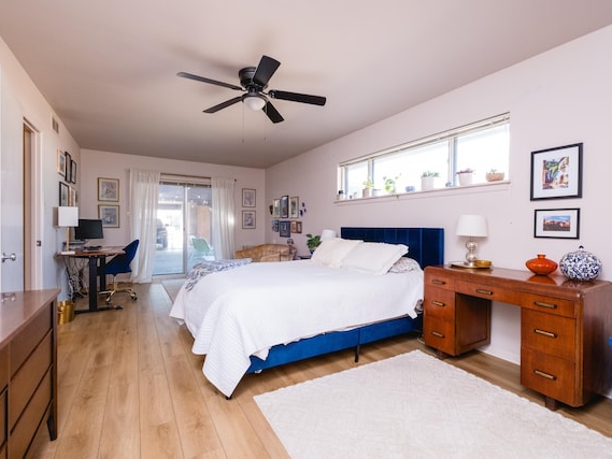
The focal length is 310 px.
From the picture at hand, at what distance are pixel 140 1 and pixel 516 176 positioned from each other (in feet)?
10.2

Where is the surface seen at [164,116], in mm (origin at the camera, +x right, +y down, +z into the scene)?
(-1838, -1461, 3972)

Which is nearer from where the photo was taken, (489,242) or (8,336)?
(8,336)

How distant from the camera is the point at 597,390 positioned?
209 cm

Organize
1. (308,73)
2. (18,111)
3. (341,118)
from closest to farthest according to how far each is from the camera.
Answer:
(18,111), (308,73), (341,118)

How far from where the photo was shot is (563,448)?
1627 mm

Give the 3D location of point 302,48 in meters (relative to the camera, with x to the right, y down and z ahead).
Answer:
(-0.03, -1.43, 2.43)

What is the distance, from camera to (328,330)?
8.15 feet

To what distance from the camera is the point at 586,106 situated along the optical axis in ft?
7.42

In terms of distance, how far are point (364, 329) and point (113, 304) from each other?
3.73 metres

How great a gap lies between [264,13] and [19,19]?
169cm

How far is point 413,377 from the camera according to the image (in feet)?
7.73

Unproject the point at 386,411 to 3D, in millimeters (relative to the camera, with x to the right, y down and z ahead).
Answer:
(510, 1150, 1942)

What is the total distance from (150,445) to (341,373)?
1362mm

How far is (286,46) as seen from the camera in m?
2.40

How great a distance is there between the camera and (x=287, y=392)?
7.04ft

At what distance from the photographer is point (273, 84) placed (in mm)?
3025

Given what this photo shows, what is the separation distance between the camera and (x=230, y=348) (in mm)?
2079

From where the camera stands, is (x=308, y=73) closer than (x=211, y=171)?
Yes

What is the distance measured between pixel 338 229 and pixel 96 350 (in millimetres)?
3390

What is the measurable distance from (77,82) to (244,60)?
1781mm

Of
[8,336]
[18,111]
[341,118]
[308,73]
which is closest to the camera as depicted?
[8,336]

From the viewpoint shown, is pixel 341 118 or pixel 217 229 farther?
pixel 217 229
